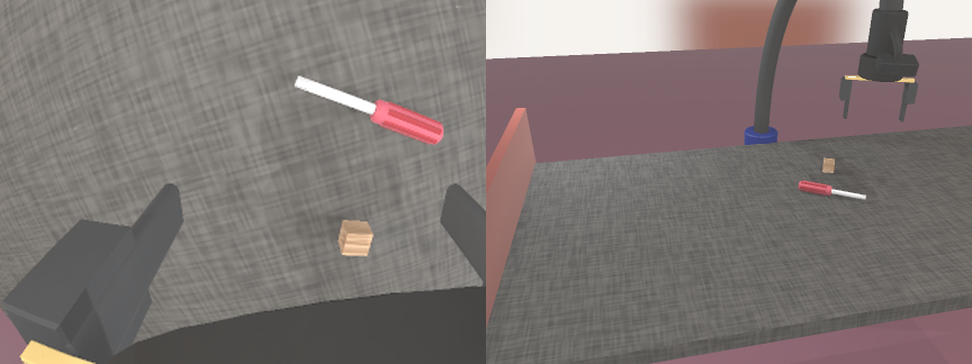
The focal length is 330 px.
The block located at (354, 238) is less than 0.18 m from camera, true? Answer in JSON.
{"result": false}
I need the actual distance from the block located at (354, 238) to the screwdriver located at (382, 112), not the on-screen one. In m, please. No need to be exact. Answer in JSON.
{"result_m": 0.12}
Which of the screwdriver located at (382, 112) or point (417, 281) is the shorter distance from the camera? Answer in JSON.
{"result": "screwdriver located at (382, 112)"}
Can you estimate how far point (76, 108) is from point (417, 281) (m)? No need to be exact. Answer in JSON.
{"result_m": 0.41}
